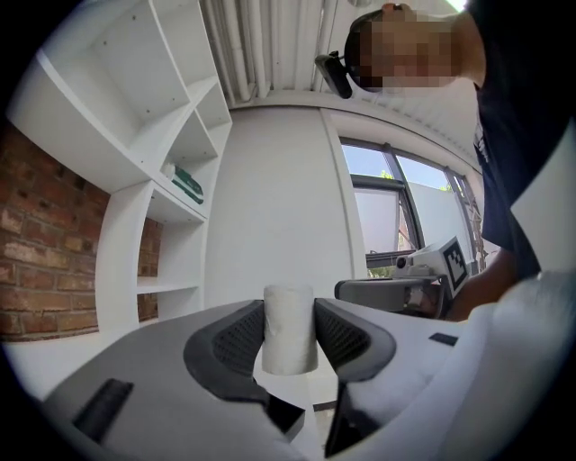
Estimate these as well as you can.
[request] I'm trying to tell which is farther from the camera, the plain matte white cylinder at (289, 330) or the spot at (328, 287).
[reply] spot at (328, 287)
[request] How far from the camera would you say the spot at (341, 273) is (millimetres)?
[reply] 763
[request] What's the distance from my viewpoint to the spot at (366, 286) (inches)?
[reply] 5.4
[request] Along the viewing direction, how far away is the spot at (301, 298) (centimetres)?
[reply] 10.2
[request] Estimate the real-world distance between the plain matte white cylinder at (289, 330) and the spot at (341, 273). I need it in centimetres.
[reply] 76.5
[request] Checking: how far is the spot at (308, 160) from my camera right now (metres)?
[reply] 1.041
